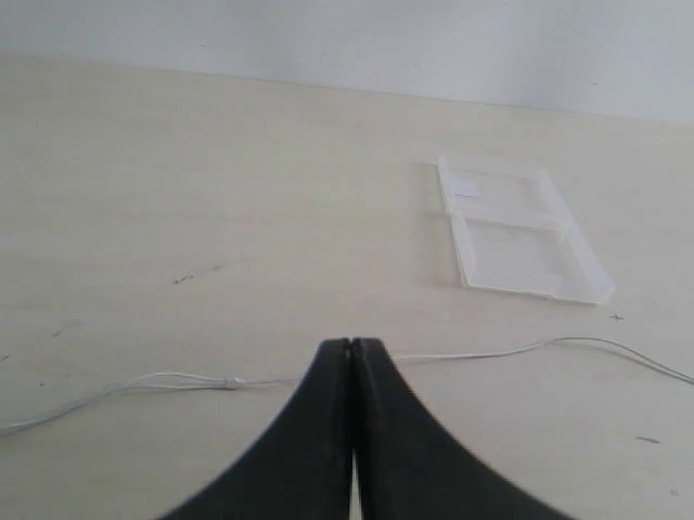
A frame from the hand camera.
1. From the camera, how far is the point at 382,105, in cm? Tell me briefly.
The point at 382,105 is at a depth of 66 centimetres.
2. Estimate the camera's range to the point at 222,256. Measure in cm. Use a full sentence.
The point at 222,256 appears at a camera distance of 39 centimetres.
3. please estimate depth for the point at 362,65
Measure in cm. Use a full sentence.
From the lens, the point at 362,65 is about 67 centimetres away.
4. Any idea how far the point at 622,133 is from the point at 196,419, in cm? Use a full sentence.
Taking depth into account, the point at 622,133 and the point at 196,419 are 66 centimetres apart.
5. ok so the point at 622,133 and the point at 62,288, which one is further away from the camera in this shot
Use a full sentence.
Of the point at 622,133 and the point at 62,288, the one farther from the camera is the point at 622,133.
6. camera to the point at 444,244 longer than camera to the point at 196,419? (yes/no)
yes
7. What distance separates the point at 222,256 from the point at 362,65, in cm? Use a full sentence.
The point at 222,256 and the point at 362,65 are 37 centimetres apart.
